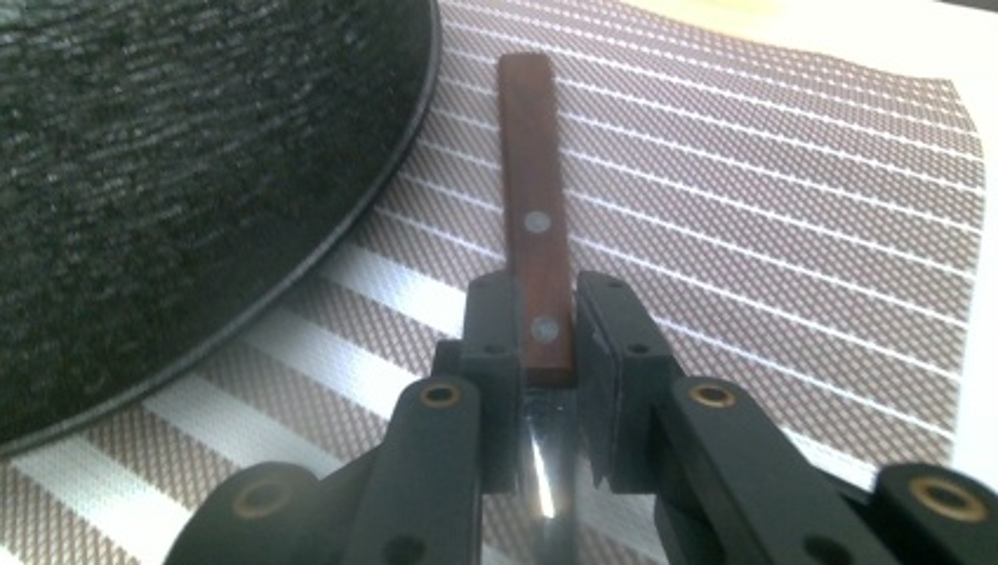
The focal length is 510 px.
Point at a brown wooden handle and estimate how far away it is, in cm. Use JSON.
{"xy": [528, 114], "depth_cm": 13.0}
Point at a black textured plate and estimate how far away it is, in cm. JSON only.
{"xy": [210, 121], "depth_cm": 14.7}
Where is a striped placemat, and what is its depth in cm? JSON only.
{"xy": [775, 168], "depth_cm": 13.1}
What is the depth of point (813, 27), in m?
0.181
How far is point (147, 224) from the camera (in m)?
0.129
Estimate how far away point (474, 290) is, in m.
0.089
